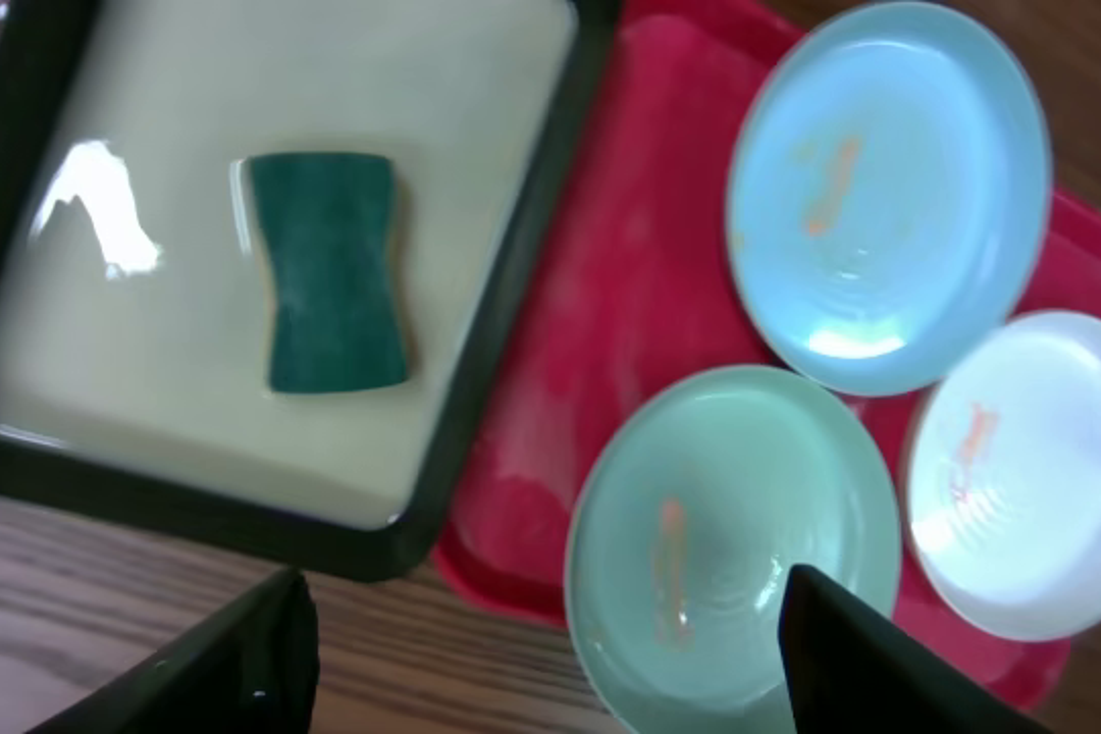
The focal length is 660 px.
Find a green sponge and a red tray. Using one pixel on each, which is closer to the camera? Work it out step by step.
Green sponge: at (325, 192), depth ≈ 24.3 cm
Red tray: at (633, 323), depth ≈ 31.3 cm
Depths: 24.3 < 31.3
Answer: green sponge
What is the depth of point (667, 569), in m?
0.32
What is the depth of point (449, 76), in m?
0.28
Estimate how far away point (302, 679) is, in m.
0.09
